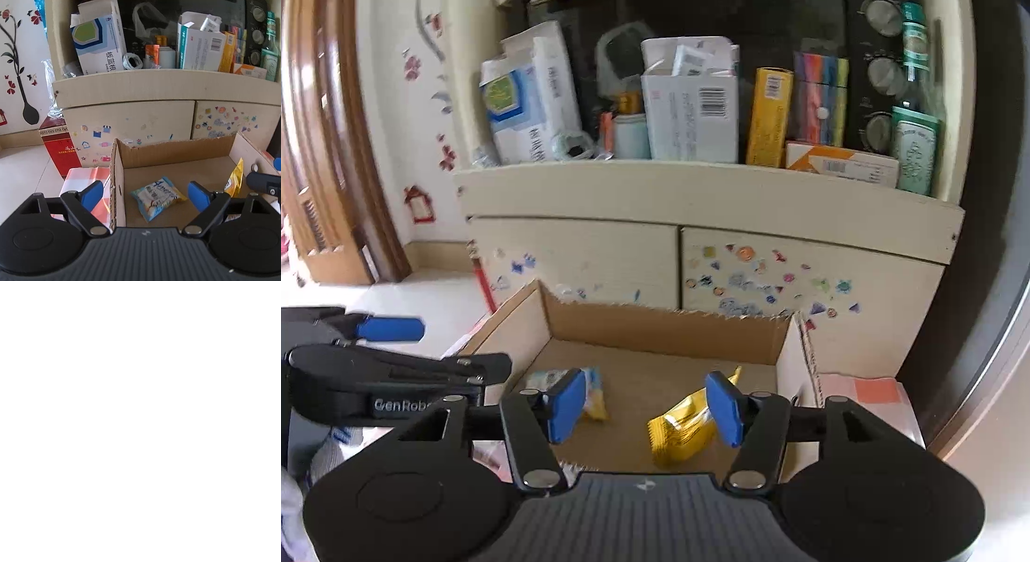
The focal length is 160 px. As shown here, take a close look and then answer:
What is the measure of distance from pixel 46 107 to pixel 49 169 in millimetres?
345

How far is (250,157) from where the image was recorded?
282mm

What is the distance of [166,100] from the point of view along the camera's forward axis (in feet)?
0.956

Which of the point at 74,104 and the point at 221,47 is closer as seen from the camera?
the point at 221,47

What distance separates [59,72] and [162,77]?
195 mm

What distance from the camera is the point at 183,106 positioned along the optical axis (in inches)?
11.65

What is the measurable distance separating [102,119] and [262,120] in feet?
1.234

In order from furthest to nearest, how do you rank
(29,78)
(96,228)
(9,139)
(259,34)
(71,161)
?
(9,139) > (29,78) > (71,161) > (259,34) > (96,228)

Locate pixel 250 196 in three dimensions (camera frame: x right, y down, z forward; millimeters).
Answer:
(68, 34, 77)

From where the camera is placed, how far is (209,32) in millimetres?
207

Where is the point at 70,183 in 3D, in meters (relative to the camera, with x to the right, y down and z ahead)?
(-0.160, 0.096, 0.332)

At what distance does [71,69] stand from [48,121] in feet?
1.153

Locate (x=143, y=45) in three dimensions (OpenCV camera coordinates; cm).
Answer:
(0.4, -20.2, 30.2)

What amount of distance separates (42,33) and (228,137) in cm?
87.8

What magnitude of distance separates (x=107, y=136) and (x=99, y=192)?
0.215 metres

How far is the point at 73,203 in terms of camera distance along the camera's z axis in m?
0.080

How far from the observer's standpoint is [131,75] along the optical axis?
261 millimetres

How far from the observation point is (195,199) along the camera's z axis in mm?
122

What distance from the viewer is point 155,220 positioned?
0.235m

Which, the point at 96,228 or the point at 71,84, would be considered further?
the point at 71,84

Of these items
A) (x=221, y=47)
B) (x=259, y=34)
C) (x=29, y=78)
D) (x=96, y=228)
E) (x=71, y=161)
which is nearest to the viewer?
(x=96, y=228)

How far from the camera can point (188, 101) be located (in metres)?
0.291

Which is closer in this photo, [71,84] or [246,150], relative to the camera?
[71,84]
